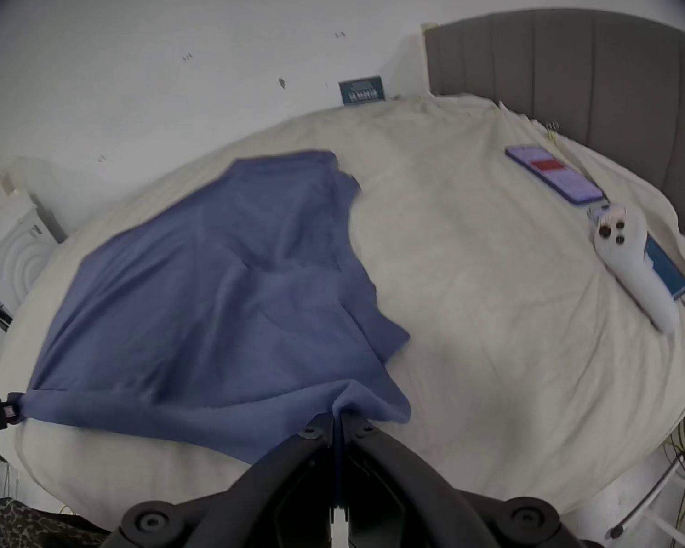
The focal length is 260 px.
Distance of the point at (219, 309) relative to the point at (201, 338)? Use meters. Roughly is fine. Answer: 0.03
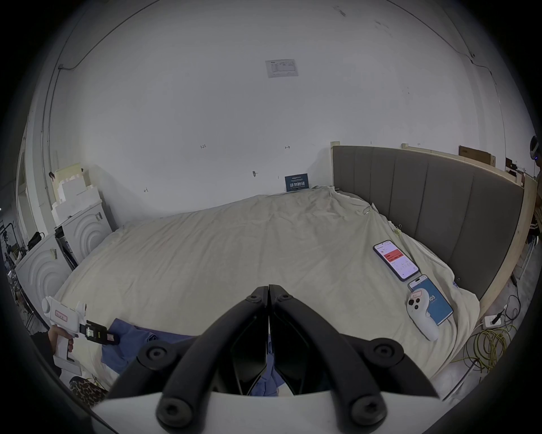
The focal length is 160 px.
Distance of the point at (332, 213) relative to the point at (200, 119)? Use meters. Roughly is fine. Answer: 1.08
